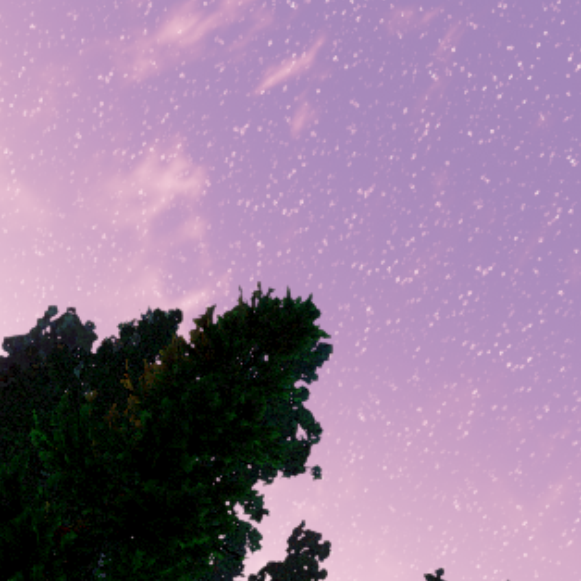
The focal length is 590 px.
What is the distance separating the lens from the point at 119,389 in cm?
4993

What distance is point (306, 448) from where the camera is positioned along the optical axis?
58.8 m

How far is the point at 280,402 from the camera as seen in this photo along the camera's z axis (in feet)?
195

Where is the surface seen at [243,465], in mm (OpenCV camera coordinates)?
(-4408, 16445, 52943)

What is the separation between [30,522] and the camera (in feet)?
34.5

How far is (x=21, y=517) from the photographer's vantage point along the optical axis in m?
10.2

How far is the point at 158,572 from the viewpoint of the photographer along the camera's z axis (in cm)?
1258

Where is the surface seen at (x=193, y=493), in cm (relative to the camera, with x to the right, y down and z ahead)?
(-210, 442, 1210)

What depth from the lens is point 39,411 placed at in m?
52.7

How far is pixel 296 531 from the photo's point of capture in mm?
64718

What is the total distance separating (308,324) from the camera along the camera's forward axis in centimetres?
1796
